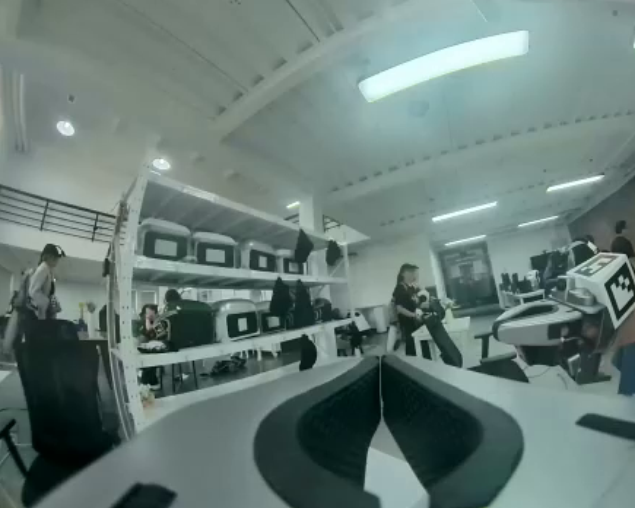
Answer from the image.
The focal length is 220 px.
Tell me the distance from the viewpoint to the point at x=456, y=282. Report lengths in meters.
5.46 m.

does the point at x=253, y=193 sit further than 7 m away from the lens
No.

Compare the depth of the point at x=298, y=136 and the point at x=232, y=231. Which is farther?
The point at x=298, y=136.

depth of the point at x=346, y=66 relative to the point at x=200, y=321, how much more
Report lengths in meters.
0.22 m.

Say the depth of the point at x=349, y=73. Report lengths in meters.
1.52 m.

